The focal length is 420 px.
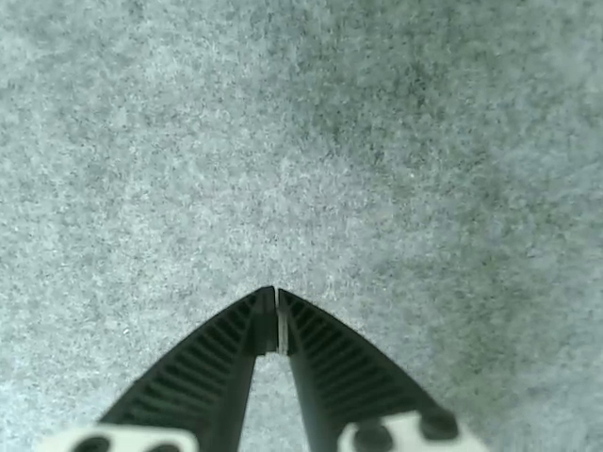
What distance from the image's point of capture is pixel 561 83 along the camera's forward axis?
0.163m

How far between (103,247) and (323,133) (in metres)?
0.107

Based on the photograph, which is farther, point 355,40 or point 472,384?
point 472,384

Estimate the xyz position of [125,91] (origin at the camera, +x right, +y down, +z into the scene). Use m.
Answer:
(-0.066, -0.051, 0.161)

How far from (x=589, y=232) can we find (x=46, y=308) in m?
0.247

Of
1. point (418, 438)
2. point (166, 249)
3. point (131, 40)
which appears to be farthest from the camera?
point (166, 249)

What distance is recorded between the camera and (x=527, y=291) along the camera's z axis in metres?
0.199

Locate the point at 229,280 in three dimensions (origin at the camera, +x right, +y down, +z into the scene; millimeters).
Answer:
(-32, 24, 193)

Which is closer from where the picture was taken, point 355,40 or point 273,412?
point 355,40

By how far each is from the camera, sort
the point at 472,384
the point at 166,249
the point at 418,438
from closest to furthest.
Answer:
the point at 418,438 < the point at 166,249 < the point at 472,384

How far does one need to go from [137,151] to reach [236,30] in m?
0.060

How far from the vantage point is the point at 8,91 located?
158 mm

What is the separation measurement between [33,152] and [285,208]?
102 mm

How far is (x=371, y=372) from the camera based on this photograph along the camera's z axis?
0.093 m

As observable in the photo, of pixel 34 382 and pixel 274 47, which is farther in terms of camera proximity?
pixel 34 382

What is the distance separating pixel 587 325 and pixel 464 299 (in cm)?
6.5

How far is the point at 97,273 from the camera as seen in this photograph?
0.191 meters

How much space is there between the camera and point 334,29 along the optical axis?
15.4 cm

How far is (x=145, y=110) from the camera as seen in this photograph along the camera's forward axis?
0.163 m

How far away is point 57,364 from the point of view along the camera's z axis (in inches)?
8.22

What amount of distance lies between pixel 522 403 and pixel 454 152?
146 mm

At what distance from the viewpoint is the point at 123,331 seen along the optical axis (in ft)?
0.666

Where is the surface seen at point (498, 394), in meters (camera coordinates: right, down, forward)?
(0.104, 0.087, 0.223)
